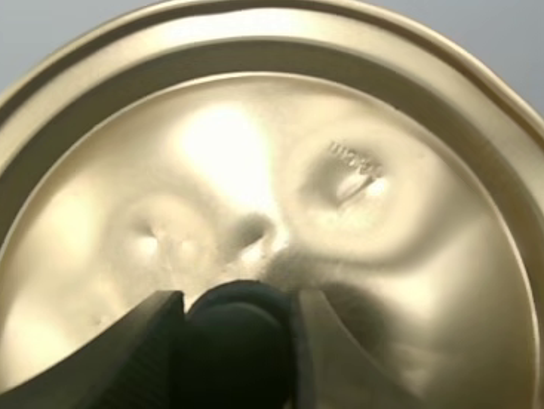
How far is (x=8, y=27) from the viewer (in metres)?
0.400

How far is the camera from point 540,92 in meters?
0.466

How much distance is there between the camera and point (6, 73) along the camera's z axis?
407 mm

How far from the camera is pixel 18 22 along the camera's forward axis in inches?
15.75
